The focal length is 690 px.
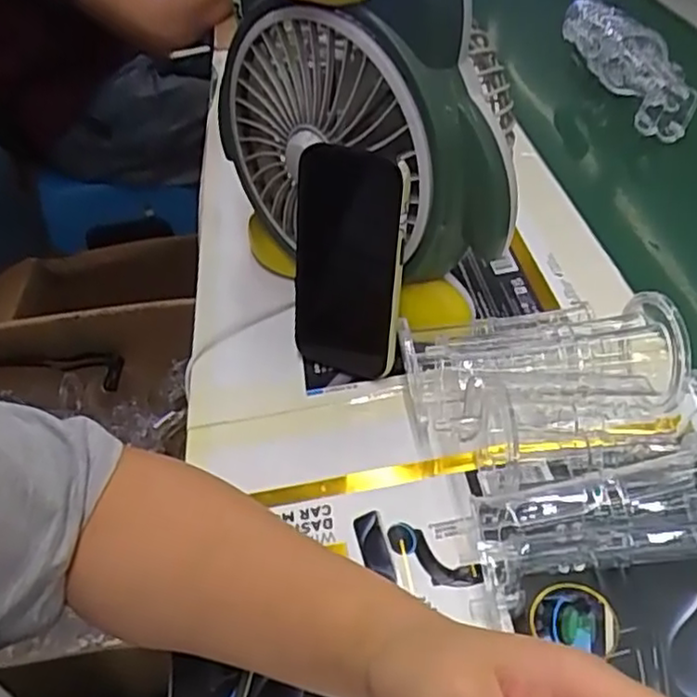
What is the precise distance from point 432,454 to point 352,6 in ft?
0.88

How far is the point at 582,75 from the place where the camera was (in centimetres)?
85.3

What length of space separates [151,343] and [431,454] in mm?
486

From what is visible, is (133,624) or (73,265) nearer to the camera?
(133,624)

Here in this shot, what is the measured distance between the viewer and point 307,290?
0.58 meters

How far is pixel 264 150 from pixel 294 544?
1.049ft

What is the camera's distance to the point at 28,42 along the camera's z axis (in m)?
1.19

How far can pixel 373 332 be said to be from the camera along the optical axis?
22.71 inches

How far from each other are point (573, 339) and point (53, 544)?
275 millimetres

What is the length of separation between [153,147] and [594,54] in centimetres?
84.8

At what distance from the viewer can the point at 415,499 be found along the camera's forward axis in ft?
1.32

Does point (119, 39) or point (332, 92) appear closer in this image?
point (332, 92)

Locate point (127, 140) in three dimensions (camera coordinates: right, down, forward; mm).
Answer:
(-409, -386, 1303)

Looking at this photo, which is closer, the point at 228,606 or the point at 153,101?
the point at 228,606

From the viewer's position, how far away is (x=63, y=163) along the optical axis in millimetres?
1336

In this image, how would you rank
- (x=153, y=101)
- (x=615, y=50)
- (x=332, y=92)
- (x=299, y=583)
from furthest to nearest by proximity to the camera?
(x=153, y=101)
(x=615, y=50)
(x=332, y=92)
(x=299, y=583)

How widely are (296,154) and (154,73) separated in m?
0.96

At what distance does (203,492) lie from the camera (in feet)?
1.14

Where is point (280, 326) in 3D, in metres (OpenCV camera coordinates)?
(-0.050, -0.017, 0.520)

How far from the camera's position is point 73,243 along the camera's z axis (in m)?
1.42

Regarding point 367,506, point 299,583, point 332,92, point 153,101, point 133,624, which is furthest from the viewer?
point 153,101

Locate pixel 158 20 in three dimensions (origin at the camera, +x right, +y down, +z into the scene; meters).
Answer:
(-0.291, -0.502, 1.073)

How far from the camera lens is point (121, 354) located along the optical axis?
0.82 m
